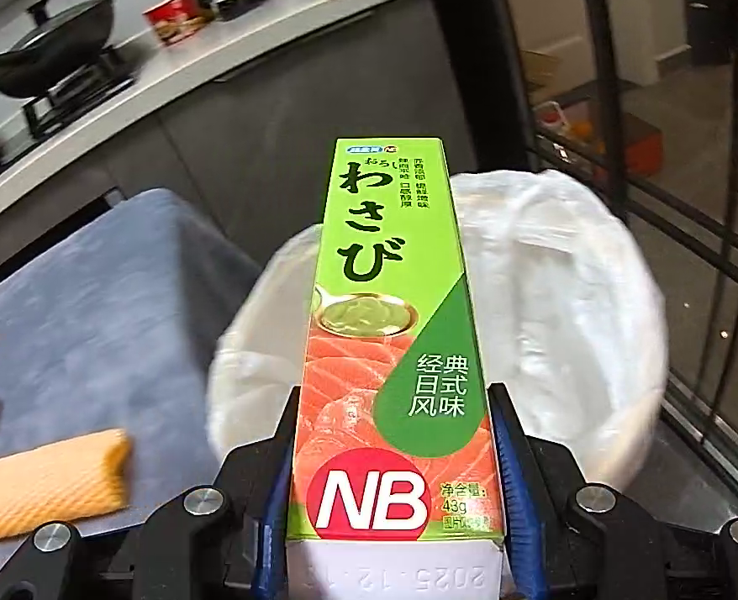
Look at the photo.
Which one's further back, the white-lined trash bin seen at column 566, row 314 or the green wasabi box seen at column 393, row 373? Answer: white-lined trash bin
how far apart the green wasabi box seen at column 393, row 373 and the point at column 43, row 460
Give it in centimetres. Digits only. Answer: 28.4
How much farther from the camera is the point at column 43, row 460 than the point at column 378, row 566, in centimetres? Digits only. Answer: 19.2
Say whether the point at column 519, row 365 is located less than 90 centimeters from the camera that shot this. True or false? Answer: true
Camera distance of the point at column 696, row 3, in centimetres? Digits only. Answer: 39.7
